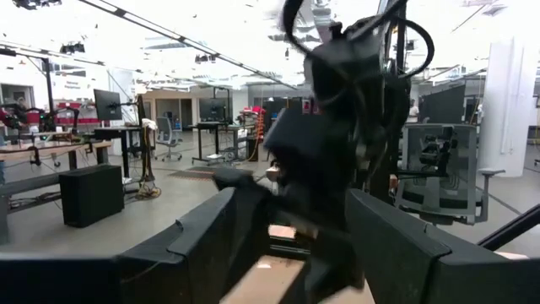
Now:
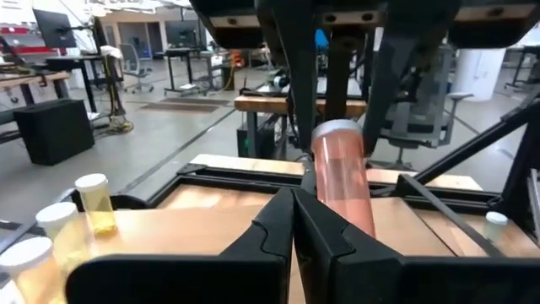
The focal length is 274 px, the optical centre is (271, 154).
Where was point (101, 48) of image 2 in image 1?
[142, 121]
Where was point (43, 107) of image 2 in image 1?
[85, 172]
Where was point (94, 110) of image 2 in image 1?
[127, 175]
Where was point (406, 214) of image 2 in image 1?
hidden
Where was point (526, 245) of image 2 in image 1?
out of view
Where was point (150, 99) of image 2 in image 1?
[178, 167]
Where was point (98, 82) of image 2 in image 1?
[134, 150]
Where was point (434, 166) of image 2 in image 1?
[486, 241]
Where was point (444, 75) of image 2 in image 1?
[471, 151]
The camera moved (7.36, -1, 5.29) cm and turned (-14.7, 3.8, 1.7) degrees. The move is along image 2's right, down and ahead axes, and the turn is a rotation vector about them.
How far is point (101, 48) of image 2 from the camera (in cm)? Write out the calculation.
Match in image 1: (142, 121)
Lens distortion: small
Corrected for the turn = (142, 121) rotated by (14.7, -3.8, -1.7) degrees = (107, 48)
Parallax in x = 107 − 101 = 6 px, too small to triangulate
Estimated depth ≈ 410.0 cm
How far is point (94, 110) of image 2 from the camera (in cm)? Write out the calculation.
Match in image 1: (127, 175)
Lens distortion: small
Corrected for the turn = (127, 175) rotated by (14.7, -3.8, -1.7) degrees = (101, 108)
Parallax in x = 101 − 94 = 7 px, too small to triangulate
Estimated depth ≈ 407.9 cm
